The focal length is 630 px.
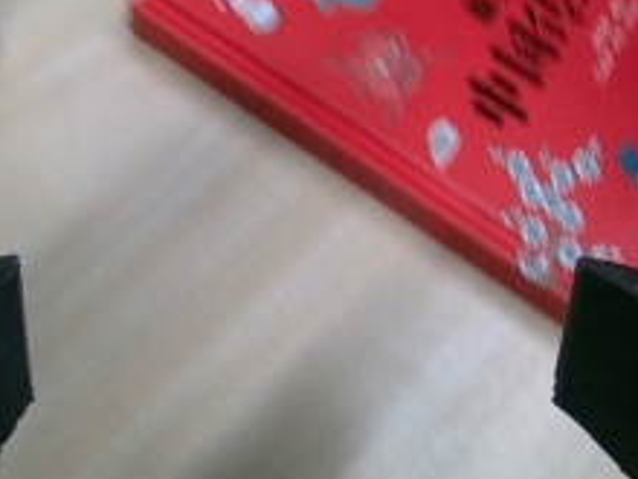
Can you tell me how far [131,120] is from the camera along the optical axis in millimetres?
154

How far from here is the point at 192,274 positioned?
14.4 cm

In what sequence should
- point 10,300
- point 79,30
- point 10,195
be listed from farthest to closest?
1. point 79,30
2. point 10,195
3. point 10,300

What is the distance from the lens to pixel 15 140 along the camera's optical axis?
144 millimetres

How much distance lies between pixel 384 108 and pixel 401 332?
0.06m

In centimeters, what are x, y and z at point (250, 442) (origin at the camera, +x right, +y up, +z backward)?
(-1.5, -4.4, -13.4)

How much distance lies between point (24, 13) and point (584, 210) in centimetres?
15.3

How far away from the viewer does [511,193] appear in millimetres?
163

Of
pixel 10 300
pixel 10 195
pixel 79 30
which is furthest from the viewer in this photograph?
pixel 79 30

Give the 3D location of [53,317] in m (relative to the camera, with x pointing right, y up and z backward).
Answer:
(-0.058, -0.017, -0.132)

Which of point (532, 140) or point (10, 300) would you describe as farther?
point (532, 140)

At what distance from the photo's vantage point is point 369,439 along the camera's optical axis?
141 mm

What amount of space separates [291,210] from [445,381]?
5.4cm

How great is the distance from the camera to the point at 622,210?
170mm

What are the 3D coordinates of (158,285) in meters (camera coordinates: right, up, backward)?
(-0.037, -0.011, -0.140)

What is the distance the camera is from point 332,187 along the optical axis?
162 millimetres

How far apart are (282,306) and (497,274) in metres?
0.06

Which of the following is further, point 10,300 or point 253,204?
point 253,204

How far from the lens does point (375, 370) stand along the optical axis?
147 millimetres

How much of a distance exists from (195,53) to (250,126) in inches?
0.90

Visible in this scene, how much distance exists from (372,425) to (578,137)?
3.70 inches

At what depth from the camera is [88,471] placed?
4.84 inches

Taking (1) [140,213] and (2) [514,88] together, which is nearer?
(1) [140,213]
